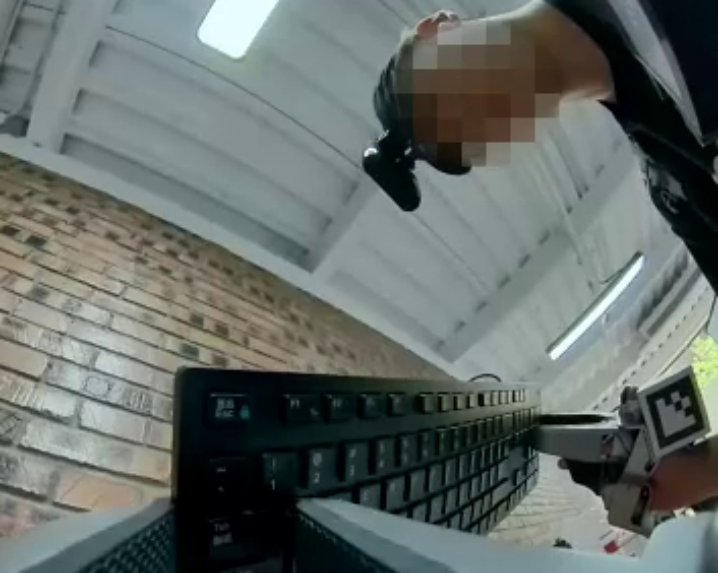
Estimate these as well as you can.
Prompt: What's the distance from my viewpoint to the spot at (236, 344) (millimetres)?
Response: About 742 mm.

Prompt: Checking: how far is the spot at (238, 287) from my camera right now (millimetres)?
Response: Roughly 1013 mm from the viewpoint.

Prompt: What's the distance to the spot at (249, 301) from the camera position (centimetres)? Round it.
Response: Roughly 98 cm.

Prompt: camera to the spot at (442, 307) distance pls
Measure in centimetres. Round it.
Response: Roughly 256 cm.

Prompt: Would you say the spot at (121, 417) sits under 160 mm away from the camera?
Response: no

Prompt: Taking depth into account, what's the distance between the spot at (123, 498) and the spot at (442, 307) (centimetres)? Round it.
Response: The distance is about 250 cm.

